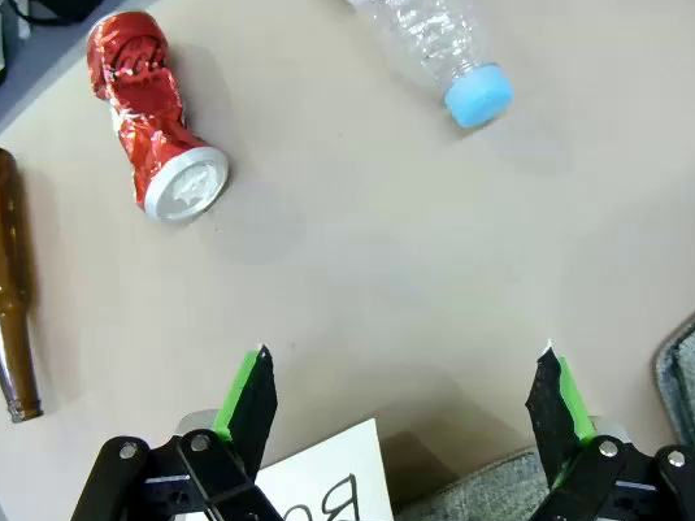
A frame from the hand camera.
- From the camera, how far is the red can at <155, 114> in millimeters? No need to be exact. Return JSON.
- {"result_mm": 253}
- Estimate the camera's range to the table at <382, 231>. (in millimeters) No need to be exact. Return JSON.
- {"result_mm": 253}
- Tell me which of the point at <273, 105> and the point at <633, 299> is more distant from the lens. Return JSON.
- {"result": "point at <273, 105>"}
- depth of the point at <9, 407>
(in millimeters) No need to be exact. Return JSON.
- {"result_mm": 255}
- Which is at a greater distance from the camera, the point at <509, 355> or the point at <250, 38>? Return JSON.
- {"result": "point at <250, 38>"}
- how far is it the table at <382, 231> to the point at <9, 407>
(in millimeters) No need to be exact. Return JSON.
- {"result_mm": 280}
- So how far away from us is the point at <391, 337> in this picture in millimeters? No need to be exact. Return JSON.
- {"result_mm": 247}
